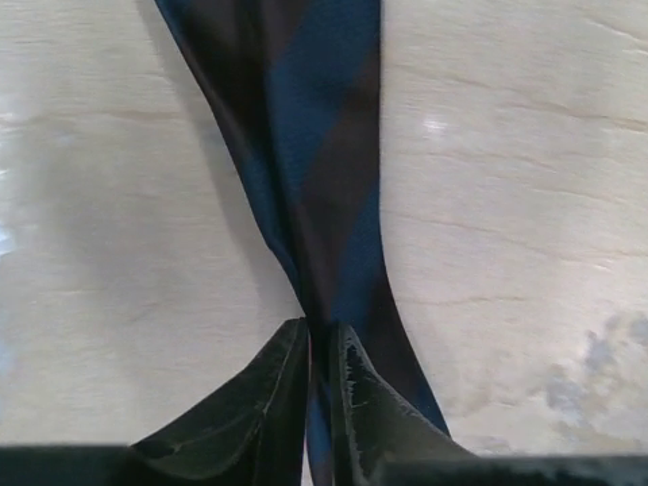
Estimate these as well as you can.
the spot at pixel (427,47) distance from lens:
147 mm
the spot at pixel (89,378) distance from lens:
174 mm
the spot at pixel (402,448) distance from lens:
73 mm
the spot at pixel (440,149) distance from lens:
161 mm
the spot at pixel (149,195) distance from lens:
151 mm
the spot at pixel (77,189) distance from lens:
147 mm
